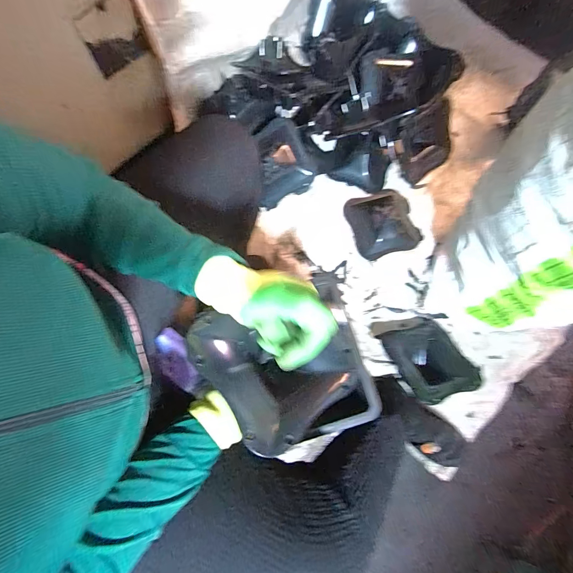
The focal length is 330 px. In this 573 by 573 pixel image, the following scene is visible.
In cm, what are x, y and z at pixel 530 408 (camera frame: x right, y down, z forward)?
(60.0, 30.0, 79.8)

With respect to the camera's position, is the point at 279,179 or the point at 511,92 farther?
the point at 511,92

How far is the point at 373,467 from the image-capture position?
0.50 metres

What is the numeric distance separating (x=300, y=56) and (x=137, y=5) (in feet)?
1.92

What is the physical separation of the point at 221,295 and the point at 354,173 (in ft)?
2.31

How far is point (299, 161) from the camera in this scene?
0.83 metres

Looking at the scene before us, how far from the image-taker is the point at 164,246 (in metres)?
0.33

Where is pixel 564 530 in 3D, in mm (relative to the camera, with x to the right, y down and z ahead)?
(602, 528, 704)

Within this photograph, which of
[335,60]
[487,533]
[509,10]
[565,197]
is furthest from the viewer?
[509,10]

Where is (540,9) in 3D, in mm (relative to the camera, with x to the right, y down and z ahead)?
(751, -820, 963)

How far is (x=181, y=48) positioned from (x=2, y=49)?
333 mm

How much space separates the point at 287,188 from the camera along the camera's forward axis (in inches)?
33.80

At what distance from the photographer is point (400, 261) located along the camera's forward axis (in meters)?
0.88

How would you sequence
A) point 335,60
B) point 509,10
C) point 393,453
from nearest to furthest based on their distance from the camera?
point 393,453, point 335,60, point 509,10

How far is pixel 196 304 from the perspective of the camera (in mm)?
550

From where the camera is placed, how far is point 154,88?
767 mm

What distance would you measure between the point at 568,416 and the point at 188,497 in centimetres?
89.7

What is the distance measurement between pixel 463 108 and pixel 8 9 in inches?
44.33

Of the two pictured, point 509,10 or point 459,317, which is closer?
point 459,317

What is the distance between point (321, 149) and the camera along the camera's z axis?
37.19 inches

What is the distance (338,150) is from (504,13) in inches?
27.60

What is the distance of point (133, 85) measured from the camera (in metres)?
0.73
